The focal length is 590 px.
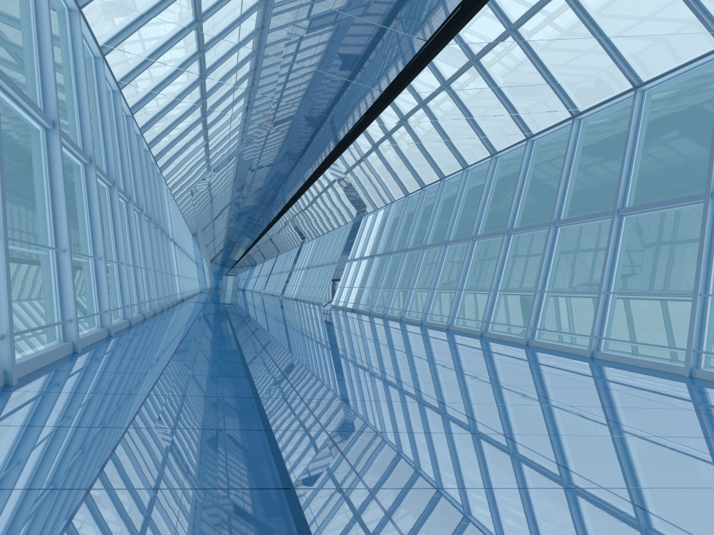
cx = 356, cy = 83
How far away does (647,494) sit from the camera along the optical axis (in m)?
2.41

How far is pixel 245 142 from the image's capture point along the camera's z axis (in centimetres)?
1403

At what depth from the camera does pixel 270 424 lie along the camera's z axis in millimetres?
3226

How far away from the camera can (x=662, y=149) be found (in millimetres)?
44922

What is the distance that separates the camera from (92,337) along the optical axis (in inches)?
262

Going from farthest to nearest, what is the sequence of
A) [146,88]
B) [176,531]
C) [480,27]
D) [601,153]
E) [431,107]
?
[601,153], [146,88], [431,107], [480,27], [176,531]

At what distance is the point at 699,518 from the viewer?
7.09ft

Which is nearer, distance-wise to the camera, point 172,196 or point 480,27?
point 480,27

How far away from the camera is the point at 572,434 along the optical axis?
345cm

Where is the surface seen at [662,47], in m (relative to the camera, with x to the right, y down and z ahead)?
(4.33, -0.51, 8.35)

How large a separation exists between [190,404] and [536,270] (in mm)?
34680

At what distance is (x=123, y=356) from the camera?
18.7 feet

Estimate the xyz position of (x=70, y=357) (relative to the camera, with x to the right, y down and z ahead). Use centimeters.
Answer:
(-260, 249, 536)

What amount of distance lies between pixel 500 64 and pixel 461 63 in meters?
0.64

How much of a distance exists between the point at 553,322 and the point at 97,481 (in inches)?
1447

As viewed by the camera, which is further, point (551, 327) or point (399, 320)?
point (551, 327)

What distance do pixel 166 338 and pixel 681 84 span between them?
4968 cm

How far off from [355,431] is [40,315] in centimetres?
1761

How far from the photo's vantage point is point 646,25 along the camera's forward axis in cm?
731

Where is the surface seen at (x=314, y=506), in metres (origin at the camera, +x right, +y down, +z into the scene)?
(-0.15, 1.46, 2.04)

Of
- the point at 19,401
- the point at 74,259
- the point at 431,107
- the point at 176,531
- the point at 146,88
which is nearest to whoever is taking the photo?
the point at 176,531

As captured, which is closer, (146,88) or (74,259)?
(146,88)

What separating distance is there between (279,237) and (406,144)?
2717 centimetres
